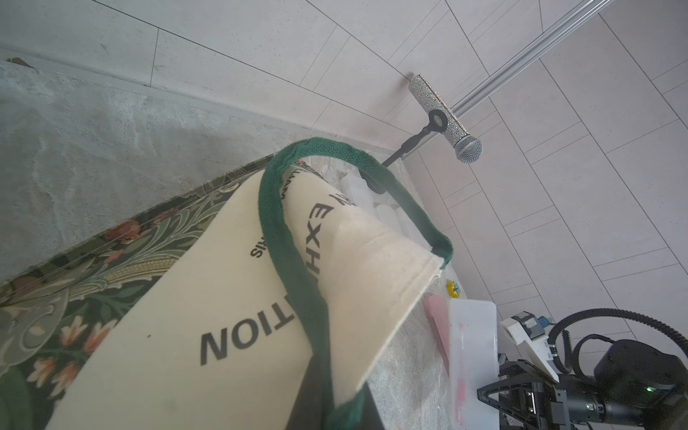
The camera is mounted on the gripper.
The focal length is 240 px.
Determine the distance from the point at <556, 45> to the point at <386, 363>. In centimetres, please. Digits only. 84.4
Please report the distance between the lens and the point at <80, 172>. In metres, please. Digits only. 0.251
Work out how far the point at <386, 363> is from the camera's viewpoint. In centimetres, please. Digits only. 41.7
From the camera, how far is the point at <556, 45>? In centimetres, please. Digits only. 62.4
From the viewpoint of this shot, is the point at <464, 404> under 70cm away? Yes.
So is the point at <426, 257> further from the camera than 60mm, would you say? Yes.
